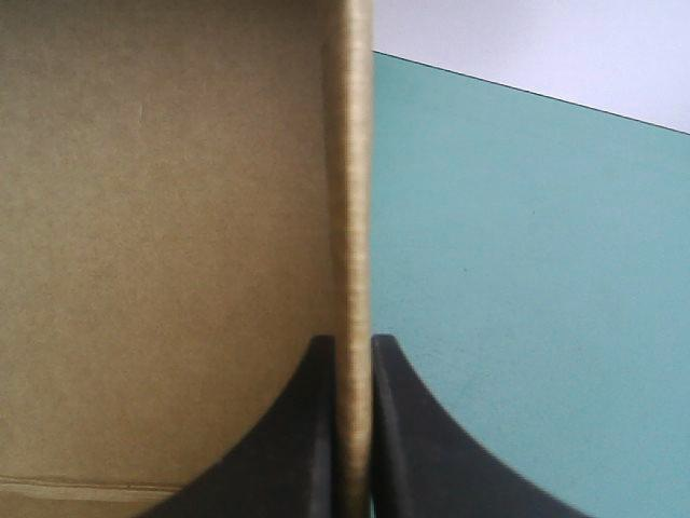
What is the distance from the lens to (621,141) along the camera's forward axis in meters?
0.52

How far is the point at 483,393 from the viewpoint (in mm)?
409

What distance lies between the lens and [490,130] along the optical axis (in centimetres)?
52.1

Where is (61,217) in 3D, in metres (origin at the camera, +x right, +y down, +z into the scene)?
(-0.087, -0.005, 0.166)

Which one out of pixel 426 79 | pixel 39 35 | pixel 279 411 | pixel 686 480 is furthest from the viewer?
pixel 426 79

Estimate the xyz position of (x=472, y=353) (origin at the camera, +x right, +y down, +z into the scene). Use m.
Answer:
(0.102, 0.095, 0.423)

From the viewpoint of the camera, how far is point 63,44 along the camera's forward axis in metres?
0.16

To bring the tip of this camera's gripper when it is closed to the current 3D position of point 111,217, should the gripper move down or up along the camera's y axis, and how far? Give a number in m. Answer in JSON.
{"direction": "up", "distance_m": 0.037}

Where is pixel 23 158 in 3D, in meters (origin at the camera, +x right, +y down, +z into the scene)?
(-0.098, -0.023, 0.165)

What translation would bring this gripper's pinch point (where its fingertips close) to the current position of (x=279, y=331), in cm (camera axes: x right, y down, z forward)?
(-2.1, -0.2, 4.4)

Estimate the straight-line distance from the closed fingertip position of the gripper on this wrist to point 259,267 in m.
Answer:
0.05

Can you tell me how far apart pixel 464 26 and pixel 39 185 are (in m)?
0.48

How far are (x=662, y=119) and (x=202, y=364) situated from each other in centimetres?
53.1

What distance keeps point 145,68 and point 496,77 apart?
18.12 inches

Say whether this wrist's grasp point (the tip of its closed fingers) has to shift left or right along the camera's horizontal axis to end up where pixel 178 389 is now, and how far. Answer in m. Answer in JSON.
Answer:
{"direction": "left", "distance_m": 0.055}

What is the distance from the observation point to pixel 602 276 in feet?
1.50

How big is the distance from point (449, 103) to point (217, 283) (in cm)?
42.2

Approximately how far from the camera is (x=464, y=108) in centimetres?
53.2

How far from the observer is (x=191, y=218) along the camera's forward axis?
0.16 metres

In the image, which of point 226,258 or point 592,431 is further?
point 592,431

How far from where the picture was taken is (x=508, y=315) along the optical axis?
438 mm

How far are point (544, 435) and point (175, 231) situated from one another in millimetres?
342

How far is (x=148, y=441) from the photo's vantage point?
0.579 ft

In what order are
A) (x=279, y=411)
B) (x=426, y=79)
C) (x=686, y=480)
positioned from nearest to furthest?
1. (x=279, y=411)
2. (x=686, y=480)
3. (x=426, y=79)

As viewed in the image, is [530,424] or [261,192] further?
[530,424]

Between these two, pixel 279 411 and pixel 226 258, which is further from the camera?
pixel 226 258
